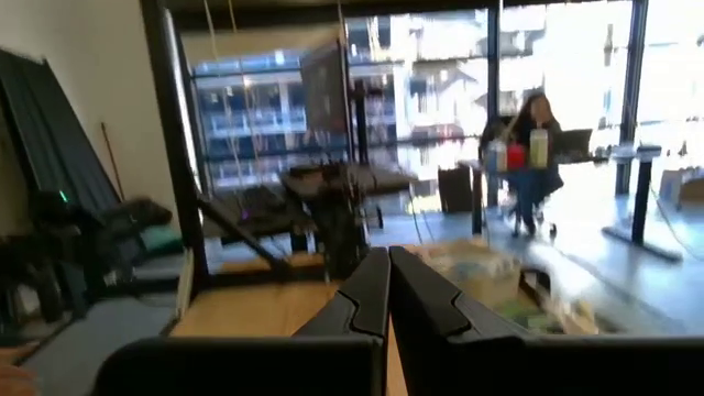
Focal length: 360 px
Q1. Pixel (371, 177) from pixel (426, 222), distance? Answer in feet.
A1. approx 8.6 feet

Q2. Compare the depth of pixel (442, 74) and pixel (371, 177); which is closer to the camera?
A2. Closer: pixel (371, 177)

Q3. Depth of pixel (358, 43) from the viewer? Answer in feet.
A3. The camera is 12.5 feet from pixel (358, 43).

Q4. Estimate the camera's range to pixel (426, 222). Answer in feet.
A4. I'd estimate 12.7 feet.

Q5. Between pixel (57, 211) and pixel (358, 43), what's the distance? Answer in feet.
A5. approx 11.7 feet

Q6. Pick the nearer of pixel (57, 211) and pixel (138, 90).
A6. Pixel (57, 211) is nearer.

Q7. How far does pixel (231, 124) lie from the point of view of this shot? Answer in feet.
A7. Pixel (231, 124) sits about 12.8 feet away.

